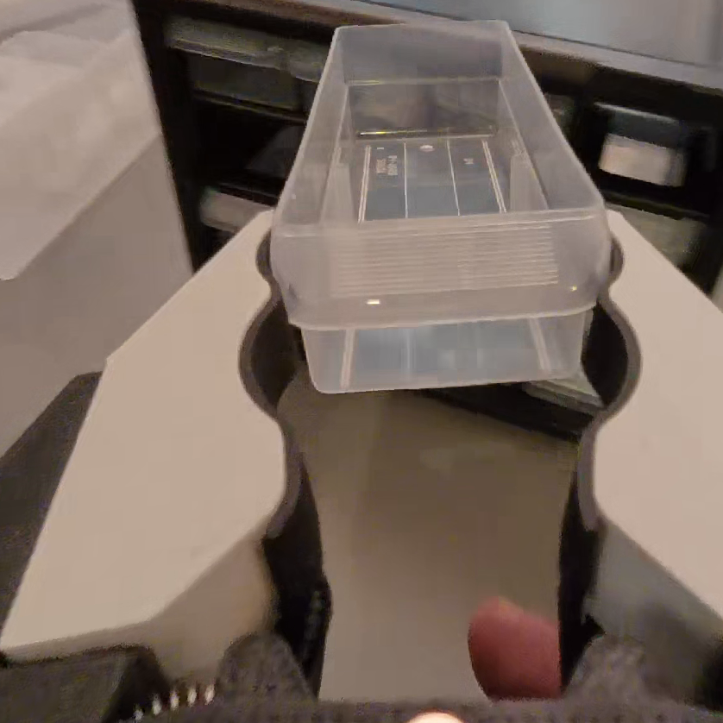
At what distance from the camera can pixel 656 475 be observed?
7.5cm

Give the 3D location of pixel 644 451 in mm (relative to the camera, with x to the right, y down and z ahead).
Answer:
(33, 10, 78)

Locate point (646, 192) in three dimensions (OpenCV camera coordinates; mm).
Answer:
(119, -71, 268)

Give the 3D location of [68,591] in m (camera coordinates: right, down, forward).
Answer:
(-0.026, 0.020, 0.071)

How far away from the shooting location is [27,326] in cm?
44.9

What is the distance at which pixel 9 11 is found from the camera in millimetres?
632

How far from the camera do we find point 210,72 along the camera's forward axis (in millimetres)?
312

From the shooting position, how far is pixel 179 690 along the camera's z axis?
0.072 m

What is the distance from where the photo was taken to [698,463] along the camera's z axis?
0.248 feet

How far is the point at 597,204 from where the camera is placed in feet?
0.362

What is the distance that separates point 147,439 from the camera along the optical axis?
85mm

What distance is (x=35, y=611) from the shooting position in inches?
2.75
